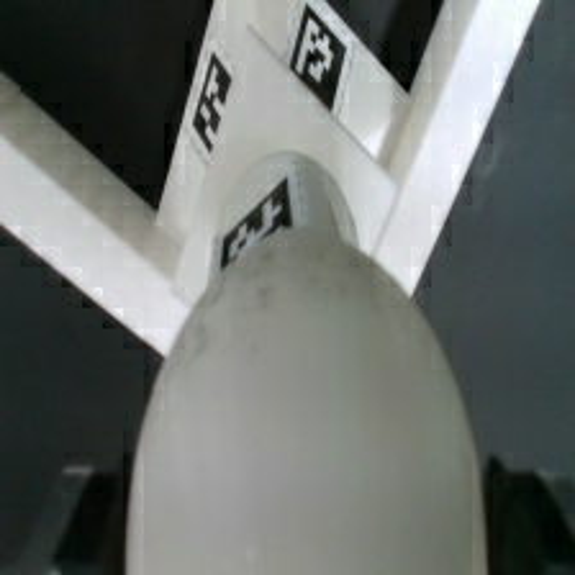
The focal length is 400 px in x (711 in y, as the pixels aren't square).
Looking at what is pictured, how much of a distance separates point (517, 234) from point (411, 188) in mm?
77

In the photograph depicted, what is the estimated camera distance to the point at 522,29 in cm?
15.0

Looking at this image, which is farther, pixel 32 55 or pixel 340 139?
pixel 32 55

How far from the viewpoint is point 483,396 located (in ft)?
0.749

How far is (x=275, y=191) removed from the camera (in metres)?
0.108

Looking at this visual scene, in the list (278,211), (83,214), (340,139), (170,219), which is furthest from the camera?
(170,219)

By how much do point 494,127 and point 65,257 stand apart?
0.193 metres

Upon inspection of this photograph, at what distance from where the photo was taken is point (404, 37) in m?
0.180

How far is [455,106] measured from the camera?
0.158 meters

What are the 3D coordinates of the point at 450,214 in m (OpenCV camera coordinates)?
(0.079, -0.019, 0.202)

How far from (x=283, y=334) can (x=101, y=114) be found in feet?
0.514

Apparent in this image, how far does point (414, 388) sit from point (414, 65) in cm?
14.3

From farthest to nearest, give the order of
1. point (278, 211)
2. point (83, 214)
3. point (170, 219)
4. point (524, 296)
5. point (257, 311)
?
point (524, 296)
point (170, 219)
point (83, 214)
point (278, 211)
point (257, 311)

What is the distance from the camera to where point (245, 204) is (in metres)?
0.115

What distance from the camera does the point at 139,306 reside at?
172mm

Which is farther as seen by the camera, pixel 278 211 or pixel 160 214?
pixel 160 214

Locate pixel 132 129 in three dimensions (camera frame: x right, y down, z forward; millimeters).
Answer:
(-72, -39, 185)

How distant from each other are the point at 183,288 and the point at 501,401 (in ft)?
0.606

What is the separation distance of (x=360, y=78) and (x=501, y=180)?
81 mm

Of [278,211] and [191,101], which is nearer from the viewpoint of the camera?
[278,211]

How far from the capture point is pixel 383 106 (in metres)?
0.177

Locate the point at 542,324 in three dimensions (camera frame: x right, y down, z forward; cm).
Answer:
(13.5, 1.3, 21.9)

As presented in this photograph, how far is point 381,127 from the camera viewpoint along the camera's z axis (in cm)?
17.9
